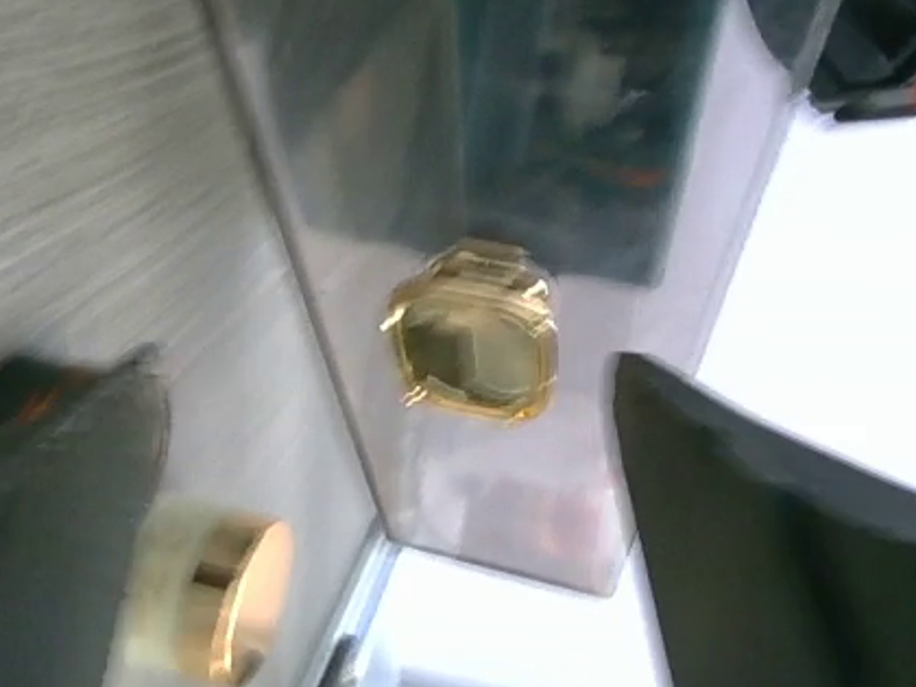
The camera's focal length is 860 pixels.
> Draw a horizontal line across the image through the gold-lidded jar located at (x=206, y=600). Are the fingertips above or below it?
above
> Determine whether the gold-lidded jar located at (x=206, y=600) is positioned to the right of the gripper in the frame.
no
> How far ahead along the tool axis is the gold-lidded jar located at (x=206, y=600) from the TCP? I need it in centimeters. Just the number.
0.6
